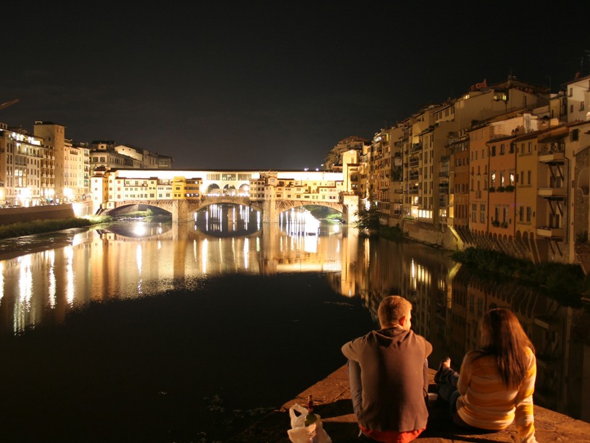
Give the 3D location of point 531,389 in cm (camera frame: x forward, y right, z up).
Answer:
(329, 150, -106)

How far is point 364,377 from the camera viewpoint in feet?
10.9

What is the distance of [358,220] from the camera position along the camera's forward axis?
43.0 m

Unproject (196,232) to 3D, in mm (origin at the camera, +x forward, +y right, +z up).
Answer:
(44711, -8436, -964)

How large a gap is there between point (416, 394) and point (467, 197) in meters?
21.9

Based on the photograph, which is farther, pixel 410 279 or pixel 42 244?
pixel 42 244

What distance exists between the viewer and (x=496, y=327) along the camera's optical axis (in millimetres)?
3152

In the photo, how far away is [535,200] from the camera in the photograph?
58.3ft

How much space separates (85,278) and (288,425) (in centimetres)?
1884

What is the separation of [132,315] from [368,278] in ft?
32.5

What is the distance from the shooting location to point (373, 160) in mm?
47190

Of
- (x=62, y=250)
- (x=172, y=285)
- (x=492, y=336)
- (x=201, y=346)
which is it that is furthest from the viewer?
(x=62, y=250)

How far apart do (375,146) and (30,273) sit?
31792 millimetres

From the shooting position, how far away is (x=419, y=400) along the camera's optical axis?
3380 millimetres

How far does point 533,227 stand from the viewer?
17.9 metres

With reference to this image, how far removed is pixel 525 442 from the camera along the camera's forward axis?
3.38 meters

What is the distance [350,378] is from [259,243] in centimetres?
3308

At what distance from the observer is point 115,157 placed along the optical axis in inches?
2838

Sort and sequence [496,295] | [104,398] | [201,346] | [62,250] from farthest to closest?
[62,250] → [496,295] → [201,346] → [104,398]

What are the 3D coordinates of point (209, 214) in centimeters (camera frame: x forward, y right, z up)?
(7354, -1202, 102)

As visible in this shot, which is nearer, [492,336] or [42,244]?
[492,336]

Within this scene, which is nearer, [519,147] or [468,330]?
[468,330]

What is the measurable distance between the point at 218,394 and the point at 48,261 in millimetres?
19956
